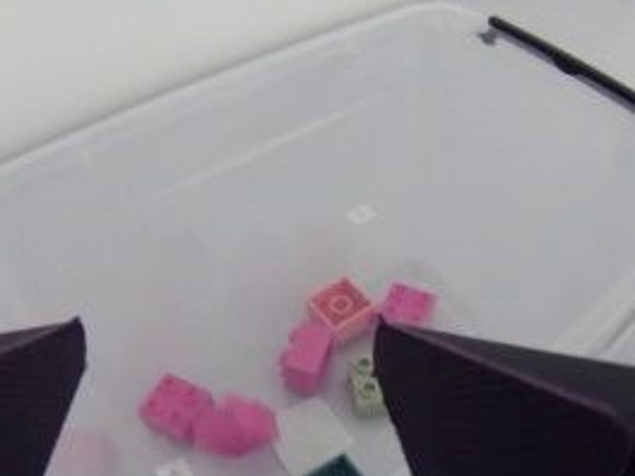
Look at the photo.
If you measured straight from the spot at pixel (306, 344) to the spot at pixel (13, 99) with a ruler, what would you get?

38.4 cm.

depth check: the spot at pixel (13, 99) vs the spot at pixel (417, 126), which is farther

The spot at pixel (13, 99).

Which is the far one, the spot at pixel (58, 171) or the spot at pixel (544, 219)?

The spot at pixel (544, 219).

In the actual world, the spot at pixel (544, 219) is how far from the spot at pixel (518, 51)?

9.6 cm.

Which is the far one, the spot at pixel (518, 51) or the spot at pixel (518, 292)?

The spot at pixel (518, 292).

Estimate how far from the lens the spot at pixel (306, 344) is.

30.4 cm.

